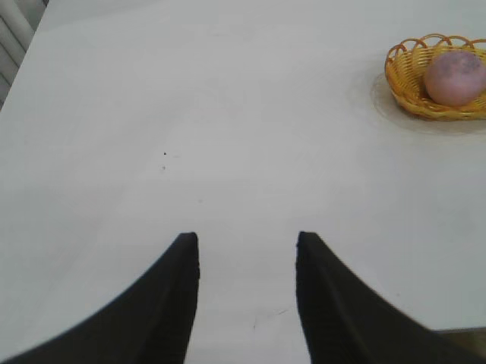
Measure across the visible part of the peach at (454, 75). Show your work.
True size ≈ 6.0 cm
Edge pixels: (454, 50), (454, 106)
Apparent size = 106 - 50 = 56 px
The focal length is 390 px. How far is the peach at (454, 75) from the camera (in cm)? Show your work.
Distance = focal length · true size / apparent size = 390 · 6.0 / 56 = 41.8 cm
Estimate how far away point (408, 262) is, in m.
0.346
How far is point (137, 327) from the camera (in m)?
0.071
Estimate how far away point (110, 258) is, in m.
0.348
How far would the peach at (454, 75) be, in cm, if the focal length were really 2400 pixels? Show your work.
Distance = focal length · true size / apparent size = 2400 · 6.0 / 56 = 257.1 cm
